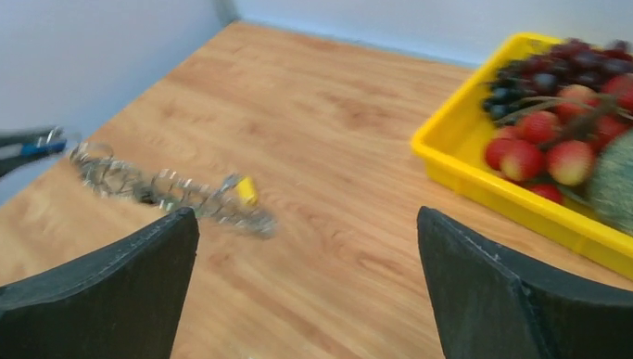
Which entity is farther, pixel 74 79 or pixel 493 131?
pixel 74 79

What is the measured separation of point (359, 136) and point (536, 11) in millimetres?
276

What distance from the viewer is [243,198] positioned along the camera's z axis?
1.690ft

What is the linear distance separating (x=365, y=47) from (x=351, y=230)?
0.370m

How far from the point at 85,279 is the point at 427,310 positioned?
0.353m

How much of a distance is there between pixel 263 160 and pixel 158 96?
0.311 m

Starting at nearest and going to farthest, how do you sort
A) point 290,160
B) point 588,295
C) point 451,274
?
point 588,295
point 451,274
point 290,160

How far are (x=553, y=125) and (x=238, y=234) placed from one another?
364mm

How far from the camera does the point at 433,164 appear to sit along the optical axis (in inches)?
17.50

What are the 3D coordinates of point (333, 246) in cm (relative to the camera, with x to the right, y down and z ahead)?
(1.9, 7.5, 44.9)

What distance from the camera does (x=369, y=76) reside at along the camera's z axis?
0.633 metres

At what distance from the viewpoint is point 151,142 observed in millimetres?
648

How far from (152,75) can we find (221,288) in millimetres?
545

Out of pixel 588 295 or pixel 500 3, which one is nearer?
pixel 588 295

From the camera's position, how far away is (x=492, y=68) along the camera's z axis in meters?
0.494

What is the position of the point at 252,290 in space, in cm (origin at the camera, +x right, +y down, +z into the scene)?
(-7.0, 12.1, 43.6)

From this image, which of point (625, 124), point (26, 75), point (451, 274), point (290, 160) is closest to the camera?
point (451, 274)

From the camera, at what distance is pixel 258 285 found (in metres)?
0.438

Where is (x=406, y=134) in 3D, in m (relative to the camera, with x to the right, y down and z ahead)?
(0.121, -0.061, 0.535)

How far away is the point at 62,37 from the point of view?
657mm

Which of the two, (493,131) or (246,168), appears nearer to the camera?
(493,131)

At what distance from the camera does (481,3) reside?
21.21 inches

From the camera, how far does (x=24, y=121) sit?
25.82 inches
